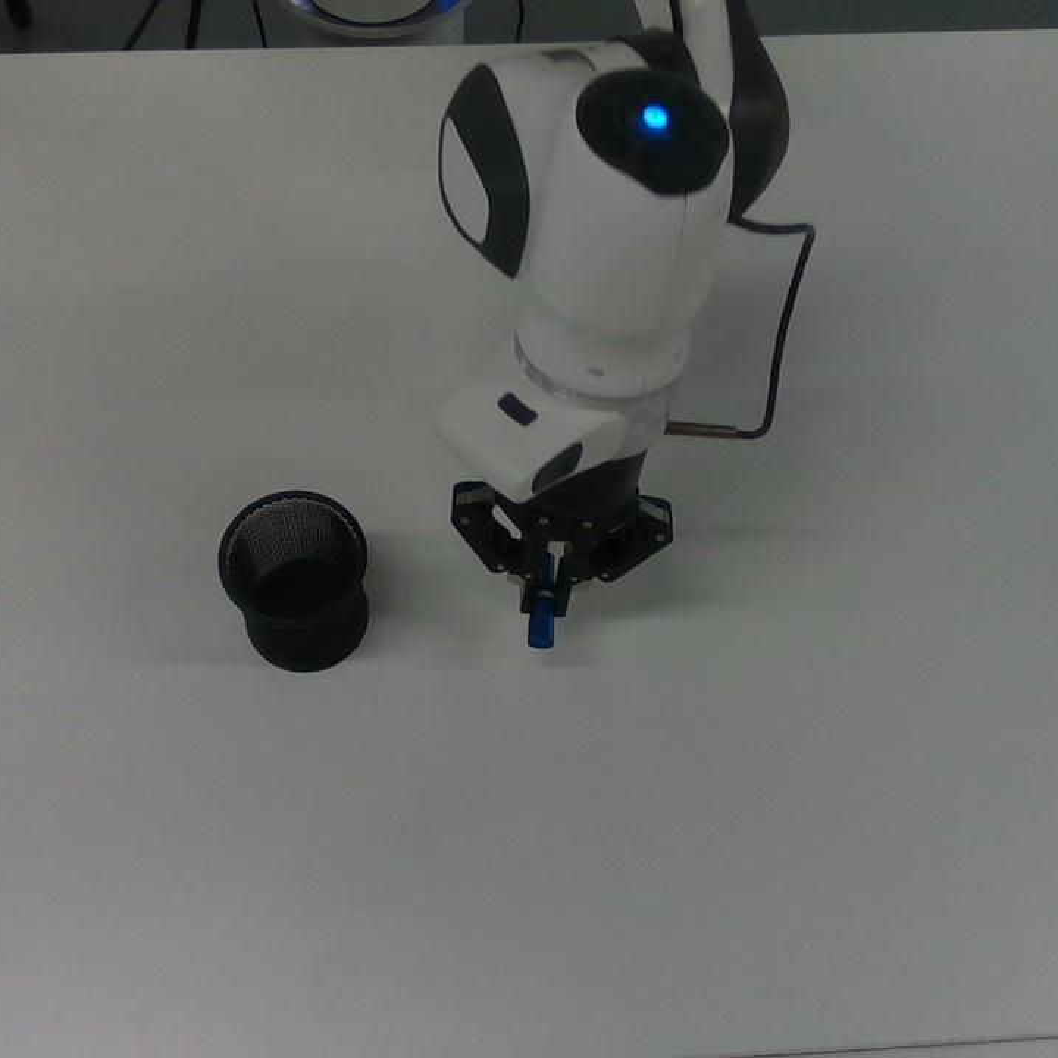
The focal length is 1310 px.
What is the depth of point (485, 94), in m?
0.62
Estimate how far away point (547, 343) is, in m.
0.63
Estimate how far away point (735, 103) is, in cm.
64.8
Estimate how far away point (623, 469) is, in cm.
69.1
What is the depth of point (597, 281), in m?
0.58
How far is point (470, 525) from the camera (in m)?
0.76
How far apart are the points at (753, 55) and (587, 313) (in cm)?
17.5
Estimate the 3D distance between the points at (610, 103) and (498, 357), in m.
0.15
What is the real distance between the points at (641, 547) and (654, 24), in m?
0.29
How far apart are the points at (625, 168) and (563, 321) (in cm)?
8.5
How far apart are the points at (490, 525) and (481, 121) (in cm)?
24.8
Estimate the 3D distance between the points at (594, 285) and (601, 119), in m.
0.07
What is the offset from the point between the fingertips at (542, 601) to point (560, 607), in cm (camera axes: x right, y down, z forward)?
1.0, 0.3, -1.5
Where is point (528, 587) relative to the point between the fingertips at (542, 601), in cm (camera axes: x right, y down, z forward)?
-1.0, -1.1, -2.8
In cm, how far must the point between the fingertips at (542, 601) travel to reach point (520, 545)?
5.5
